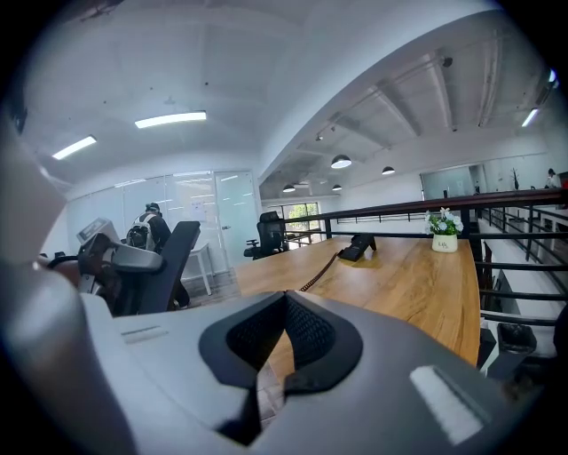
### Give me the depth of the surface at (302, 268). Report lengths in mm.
around 642 mm

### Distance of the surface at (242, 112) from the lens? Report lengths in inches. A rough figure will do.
around 93 in

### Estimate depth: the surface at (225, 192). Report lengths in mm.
around 3161 mm

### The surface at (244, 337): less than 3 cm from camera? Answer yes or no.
no

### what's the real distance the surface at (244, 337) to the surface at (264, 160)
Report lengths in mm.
around 3414 mm

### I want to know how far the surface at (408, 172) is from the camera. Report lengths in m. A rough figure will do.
around 3.75 m

